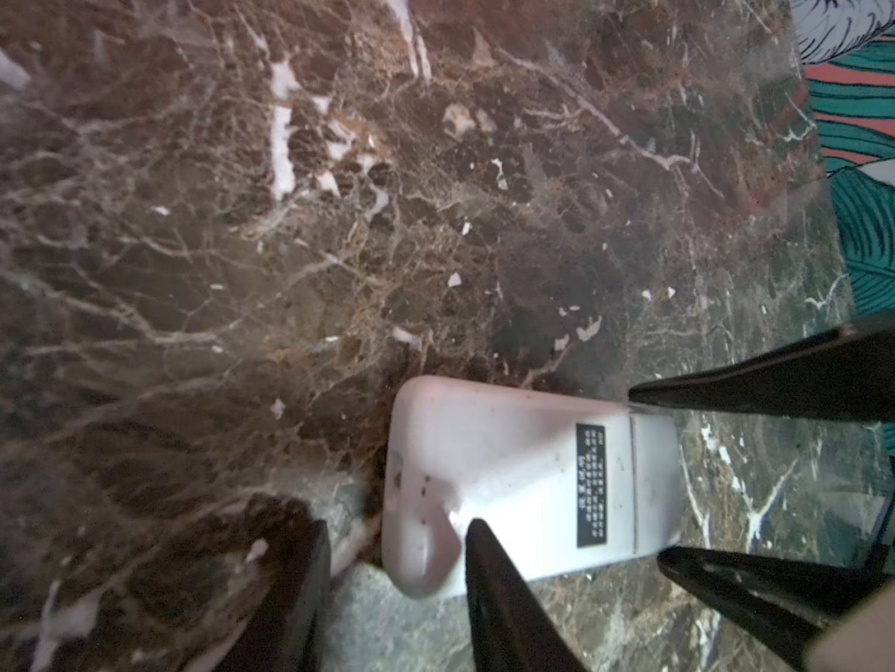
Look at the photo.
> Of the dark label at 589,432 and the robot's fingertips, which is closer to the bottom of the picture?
the robot's fingertips
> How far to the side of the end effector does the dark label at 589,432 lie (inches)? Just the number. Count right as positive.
3
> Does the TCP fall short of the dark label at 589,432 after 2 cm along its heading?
yep
